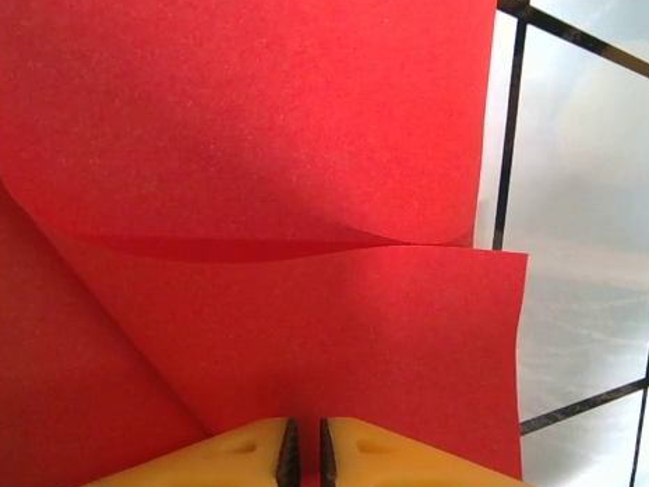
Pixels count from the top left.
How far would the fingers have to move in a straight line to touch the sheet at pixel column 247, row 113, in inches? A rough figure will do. 2
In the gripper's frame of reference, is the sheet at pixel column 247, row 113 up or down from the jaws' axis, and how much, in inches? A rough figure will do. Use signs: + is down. -2
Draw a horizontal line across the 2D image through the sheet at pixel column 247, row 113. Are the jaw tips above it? no
